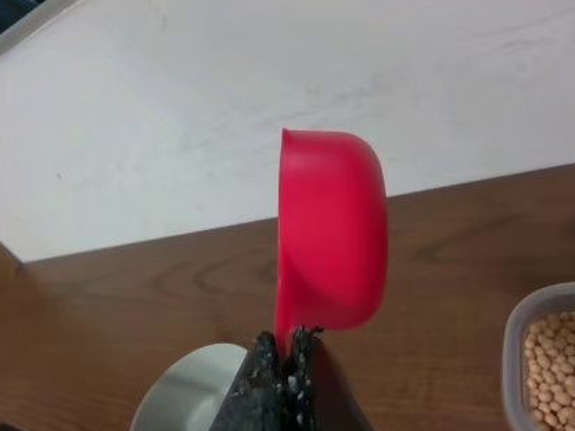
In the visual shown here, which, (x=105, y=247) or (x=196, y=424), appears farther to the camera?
(x=105, y=247)

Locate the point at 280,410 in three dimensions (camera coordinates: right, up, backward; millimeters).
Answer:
(-1, -30, -69)

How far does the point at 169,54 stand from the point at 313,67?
0.574ft

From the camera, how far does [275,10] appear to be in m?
0.459

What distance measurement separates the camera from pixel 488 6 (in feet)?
1.330

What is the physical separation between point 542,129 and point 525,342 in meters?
0.270

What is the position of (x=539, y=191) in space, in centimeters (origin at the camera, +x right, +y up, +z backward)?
(25.5, 2.4, -46.0)

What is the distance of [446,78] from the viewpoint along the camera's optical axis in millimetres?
456

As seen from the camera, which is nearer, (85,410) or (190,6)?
(190,6)

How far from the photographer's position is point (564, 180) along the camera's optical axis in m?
0.456

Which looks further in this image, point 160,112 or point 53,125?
point 53,125

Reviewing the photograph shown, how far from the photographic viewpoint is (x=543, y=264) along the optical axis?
1.291ft

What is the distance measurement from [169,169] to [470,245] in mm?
418

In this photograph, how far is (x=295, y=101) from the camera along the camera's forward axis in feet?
1.707

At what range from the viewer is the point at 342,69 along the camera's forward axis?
480 mm

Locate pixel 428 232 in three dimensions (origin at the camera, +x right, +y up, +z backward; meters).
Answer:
(0.151, -0.018, -0.487)

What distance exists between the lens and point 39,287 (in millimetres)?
849

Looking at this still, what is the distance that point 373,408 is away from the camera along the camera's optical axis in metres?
0.364

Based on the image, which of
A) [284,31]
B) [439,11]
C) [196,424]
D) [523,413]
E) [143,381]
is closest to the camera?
[523,413]

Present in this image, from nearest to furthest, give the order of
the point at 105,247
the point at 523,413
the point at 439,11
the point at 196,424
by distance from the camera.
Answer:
the point at 523,413 < the point at 196,424 < the point at 439,11 < the point at 105,247

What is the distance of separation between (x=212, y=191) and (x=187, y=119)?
0.118 m

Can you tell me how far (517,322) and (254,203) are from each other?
41.7cm

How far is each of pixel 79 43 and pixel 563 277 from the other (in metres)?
0.584
